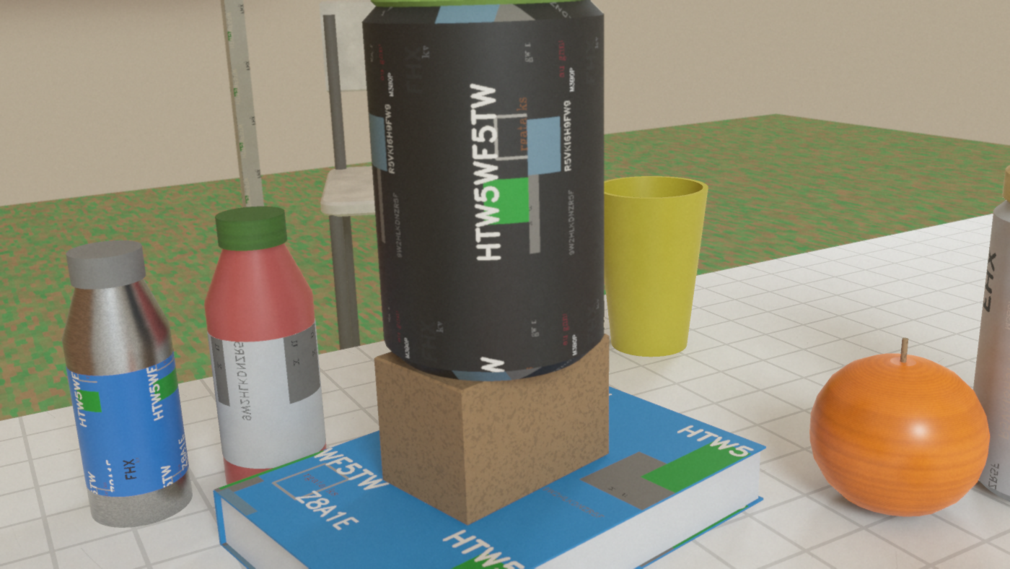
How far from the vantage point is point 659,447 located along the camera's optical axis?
17.17 inches

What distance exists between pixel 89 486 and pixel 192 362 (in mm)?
2141

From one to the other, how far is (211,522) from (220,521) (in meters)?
0.03

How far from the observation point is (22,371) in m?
2.46

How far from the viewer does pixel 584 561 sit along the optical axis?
0.37 meters

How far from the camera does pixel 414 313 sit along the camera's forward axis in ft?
1.20

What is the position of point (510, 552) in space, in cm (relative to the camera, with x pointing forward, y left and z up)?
(35.9, -0.2, -9.6)

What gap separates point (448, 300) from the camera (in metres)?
0.36

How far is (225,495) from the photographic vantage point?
40.6 cm

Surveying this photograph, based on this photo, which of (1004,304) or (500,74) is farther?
(1004,304)

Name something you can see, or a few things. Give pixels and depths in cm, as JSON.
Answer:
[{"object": "box", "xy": [489, 432], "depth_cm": 37.5}, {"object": "cup", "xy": [651, 261], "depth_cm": 58.7}]

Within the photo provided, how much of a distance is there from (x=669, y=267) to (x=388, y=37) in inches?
11.54

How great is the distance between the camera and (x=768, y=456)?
0.48 meters

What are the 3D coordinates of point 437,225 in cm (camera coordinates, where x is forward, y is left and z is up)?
(35.0, 2.4, 2.1)

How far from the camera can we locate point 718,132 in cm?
582.4

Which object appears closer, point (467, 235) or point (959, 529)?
point (467, 235)

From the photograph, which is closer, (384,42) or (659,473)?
(384,42)

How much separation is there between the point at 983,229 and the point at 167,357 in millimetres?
728
